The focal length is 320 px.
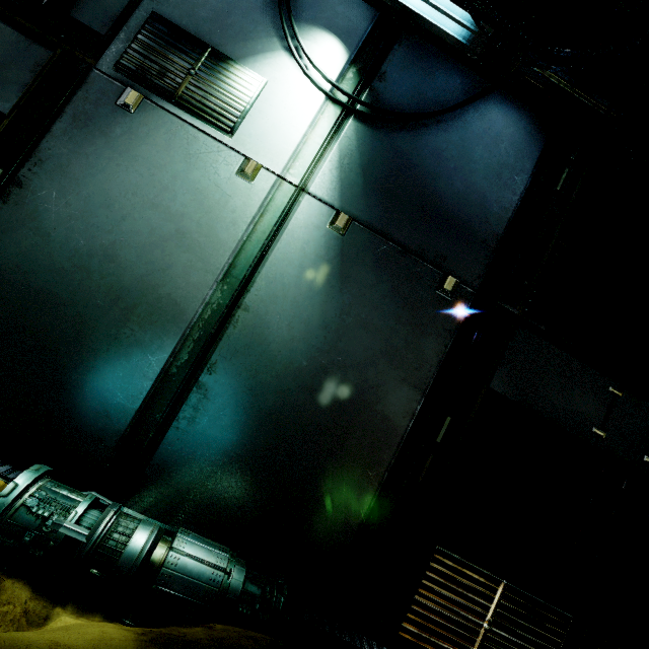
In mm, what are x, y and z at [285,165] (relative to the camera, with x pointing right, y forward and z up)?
(-303, 2520, 1232)

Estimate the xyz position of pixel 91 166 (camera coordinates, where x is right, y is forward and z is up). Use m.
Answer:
(-1.68, 2.35, 1.14)

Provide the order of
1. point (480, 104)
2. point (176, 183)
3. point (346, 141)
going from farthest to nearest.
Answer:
point (480, 104) → point (346, 141) → point (176, 183)

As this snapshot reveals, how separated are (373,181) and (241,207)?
106 centimetres

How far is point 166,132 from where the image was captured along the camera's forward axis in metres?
2.43

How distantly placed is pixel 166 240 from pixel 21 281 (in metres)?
1.00

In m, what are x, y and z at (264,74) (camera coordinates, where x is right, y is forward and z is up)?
(-0.47, 2.55, 1.97)

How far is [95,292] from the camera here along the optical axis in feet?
7.51

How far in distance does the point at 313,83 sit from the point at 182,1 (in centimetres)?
118

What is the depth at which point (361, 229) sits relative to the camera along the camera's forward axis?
255 centimetres

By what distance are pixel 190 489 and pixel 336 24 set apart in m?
3.77

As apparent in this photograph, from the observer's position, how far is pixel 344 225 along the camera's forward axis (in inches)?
100

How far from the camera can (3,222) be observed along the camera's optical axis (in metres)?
2.25

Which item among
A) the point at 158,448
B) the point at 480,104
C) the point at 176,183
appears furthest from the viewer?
the point at 480,104

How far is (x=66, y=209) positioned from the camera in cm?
231

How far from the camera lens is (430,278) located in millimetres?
2594

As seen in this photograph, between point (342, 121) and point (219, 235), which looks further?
point (342, 121)

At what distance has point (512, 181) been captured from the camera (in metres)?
2.74

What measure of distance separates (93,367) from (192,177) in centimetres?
153

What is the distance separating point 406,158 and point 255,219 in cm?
133

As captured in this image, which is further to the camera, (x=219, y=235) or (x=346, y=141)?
(x=346, y=141)

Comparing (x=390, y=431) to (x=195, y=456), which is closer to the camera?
(x=195, y=456)

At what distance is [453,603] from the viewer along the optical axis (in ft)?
8.45
